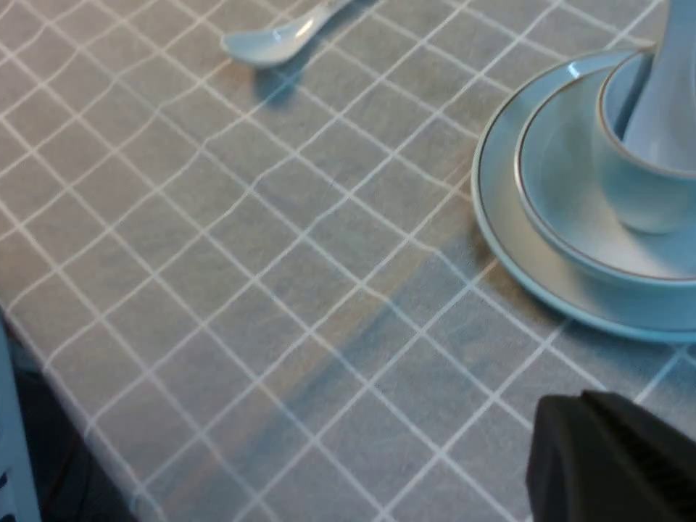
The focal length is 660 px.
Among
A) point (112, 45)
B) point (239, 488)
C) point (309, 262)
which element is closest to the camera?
point (239, 488)

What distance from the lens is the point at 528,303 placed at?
34.4cm

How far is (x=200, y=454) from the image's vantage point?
33.4cm

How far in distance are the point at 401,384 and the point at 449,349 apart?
1.21 inches

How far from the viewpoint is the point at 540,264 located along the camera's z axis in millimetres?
338

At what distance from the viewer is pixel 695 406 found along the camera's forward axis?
1.011 ft

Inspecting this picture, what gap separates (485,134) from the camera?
373mm

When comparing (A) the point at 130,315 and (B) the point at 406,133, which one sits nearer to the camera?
(A) the point at 130,315

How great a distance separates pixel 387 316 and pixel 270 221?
96 millimetres

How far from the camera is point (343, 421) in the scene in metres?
0.330

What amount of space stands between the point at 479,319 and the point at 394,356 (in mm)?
48

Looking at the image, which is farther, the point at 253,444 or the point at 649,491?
the point at 253,444

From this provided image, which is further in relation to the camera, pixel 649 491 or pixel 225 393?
pixel 225 393

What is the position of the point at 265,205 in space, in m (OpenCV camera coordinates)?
(-0.050, -0.034, 0.400)

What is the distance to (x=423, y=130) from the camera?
0.407 meters

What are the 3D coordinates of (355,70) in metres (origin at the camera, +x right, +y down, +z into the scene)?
(0.005, -0.126, 0.438)

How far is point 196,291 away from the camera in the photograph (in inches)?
14.95

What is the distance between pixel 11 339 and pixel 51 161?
12.1 cm

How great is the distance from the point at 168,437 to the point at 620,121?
0.884 ft

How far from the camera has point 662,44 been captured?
293 millimetres

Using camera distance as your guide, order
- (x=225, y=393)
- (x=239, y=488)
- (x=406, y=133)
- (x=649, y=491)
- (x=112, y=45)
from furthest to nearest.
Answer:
1. (x=112, y=45)
2. (x=406, y=133)
3. (x=225, y=393)
4. (x=239, y=488)
5. (x=649, y=491)

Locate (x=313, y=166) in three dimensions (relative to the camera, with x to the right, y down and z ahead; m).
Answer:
(-0.021, -0.059, 0.408)

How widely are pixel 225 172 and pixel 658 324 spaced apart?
0.858 feet
